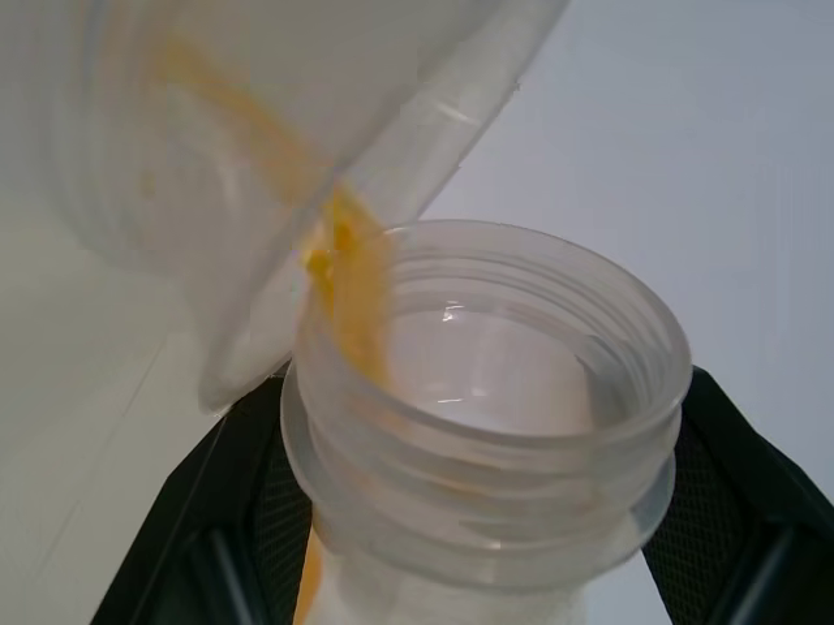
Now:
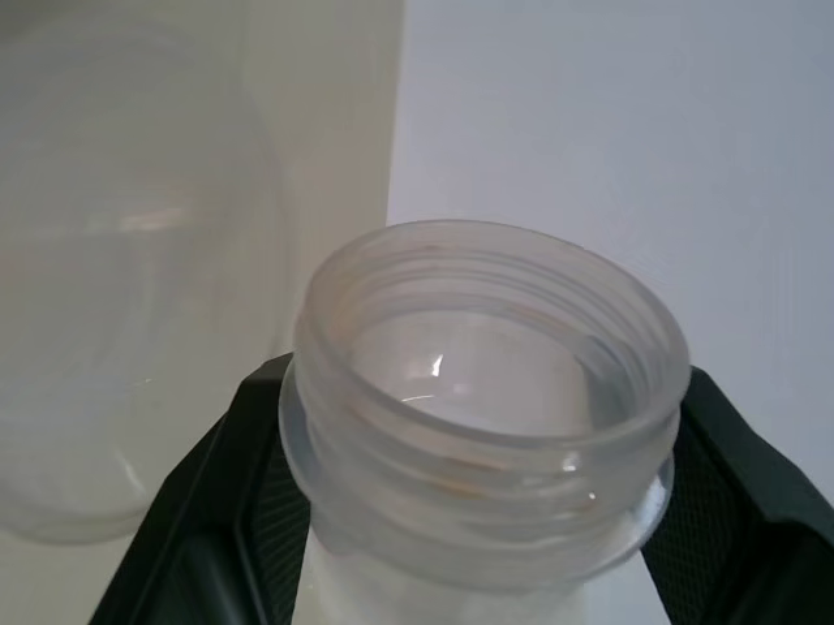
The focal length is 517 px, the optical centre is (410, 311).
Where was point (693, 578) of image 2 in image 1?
on the gripper
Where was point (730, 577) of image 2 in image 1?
on the gripper
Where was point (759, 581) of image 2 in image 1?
on the gripper
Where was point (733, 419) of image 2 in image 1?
on the gripper
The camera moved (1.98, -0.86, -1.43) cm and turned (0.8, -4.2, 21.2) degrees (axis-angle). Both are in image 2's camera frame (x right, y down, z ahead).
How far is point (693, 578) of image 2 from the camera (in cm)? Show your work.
Match in image 1: it moves with the camera, so can't triangulate
Depth ~ 6.9 cm
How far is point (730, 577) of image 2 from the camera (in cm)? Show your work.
Match in image 1: it moves with the camera, so can't triangulate
Depth ~ 6.4 cm
